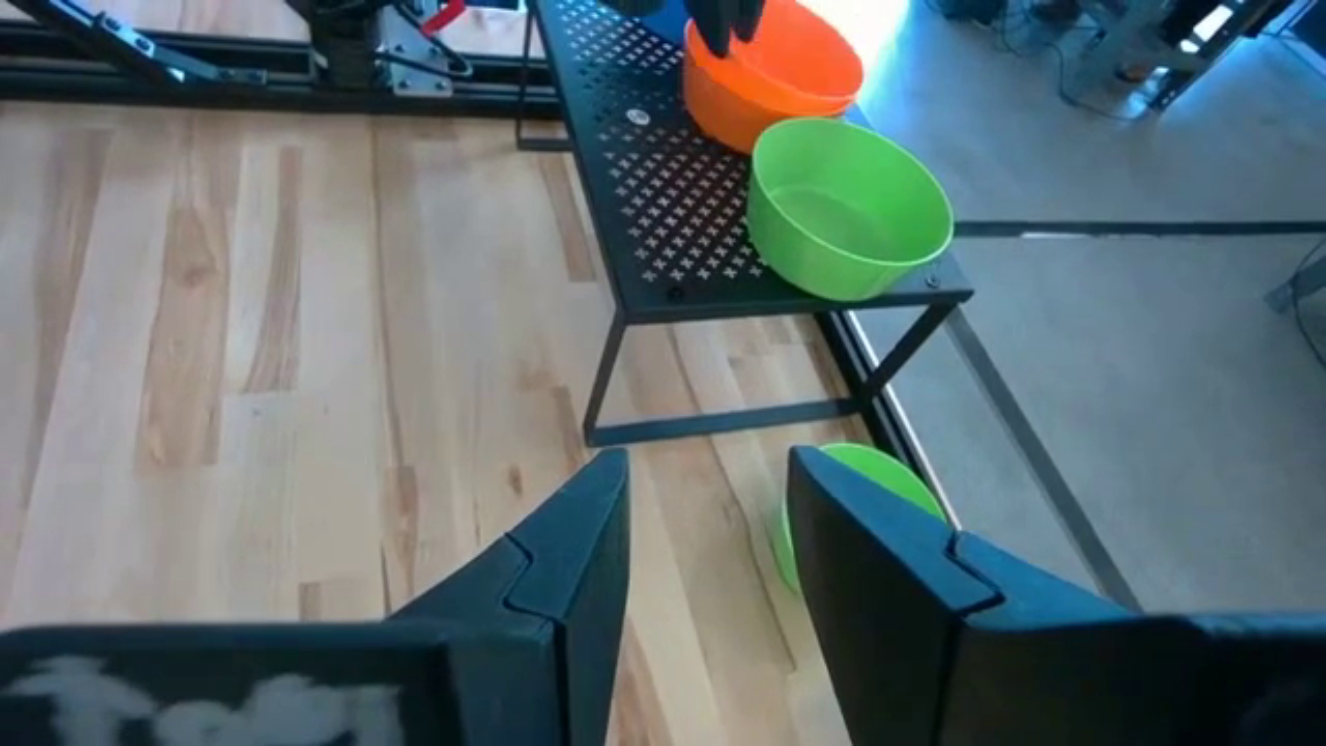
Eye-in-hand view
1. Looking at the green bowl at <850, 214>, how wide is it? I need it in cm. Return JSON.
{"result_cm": 11.6}
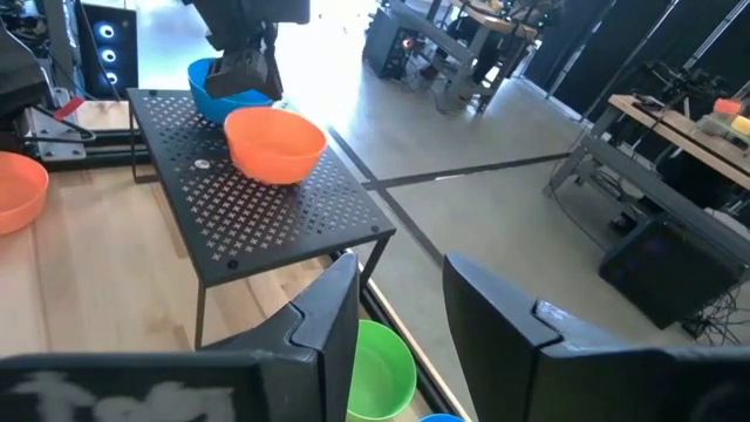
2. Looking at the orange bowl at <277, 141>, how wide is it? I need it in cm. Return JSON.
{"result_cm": 11.4}
